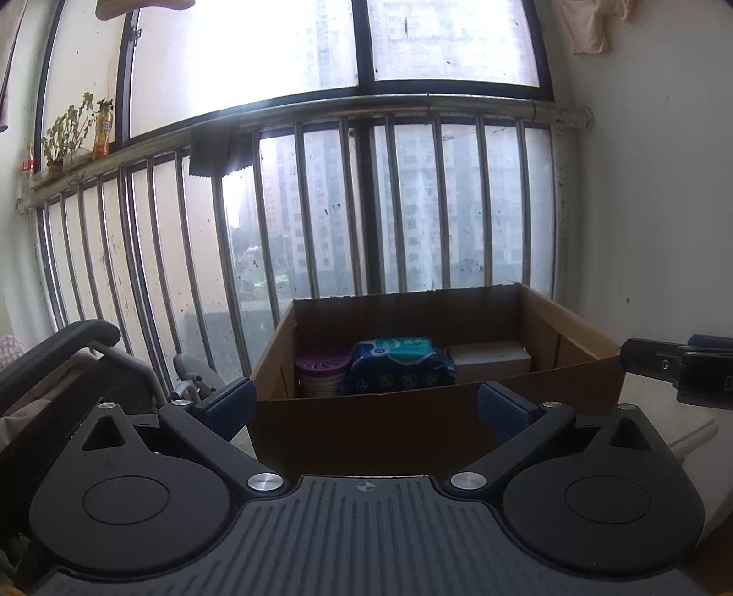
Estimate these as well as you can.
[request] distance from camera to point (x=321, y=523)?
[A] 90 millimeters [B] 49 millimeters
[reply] B
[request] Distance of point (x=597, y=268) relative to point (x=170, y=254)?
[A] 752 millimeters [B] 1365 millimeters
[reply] B
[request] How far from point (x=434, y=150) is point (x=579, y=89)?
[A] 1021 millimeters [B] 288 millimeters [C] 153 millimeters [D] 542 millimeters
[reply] D
